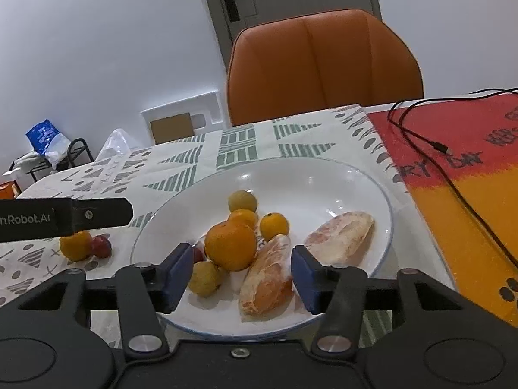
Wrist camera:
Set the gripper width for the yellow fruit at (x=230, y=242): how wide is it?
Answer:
Probably around 4.2 cm.
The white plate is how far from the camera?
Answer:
I'd say 30.1 cm.
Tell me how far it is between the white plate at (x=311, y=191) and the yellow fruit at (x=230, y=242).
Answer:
Around 10.2 cm, point to point.
